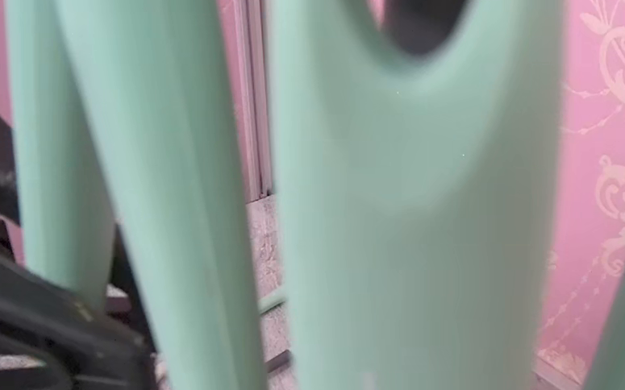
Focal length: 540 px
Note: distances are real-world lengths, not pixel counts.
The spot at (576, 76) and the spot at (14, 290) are 18 inches apart.
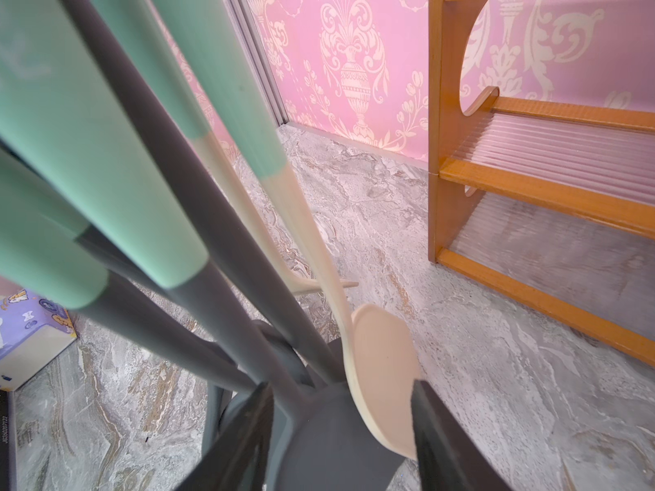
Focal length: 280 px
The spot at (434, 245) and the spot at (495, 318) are 4 inches apart.
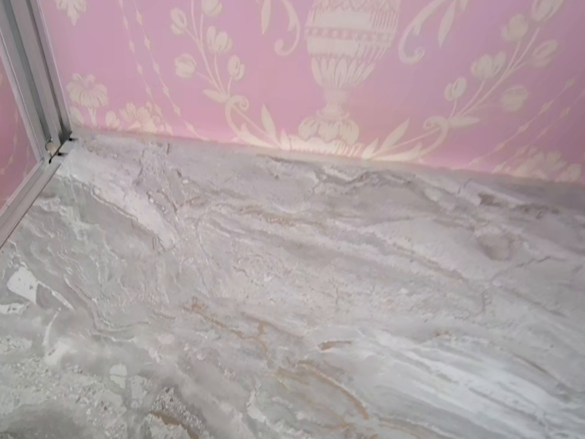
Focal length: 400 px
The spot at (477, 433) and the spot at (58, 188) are 15 inches apart.
